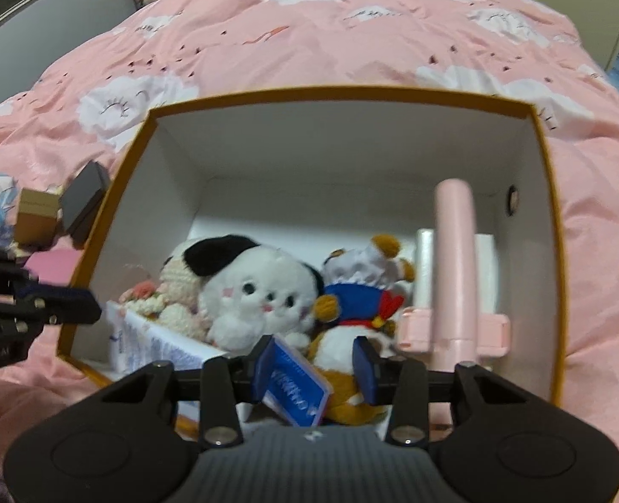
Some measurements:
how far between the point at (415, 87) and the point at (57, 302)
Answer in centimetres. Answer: 24.5
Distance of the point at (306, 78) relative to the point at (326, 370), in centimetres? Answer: 30.6
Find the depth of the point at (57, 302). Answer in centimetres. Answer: 13.8
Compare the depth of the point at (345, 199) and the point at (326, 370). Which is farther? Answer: point at (345, 199)
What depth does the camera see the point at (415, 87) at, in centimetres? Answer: 17.1
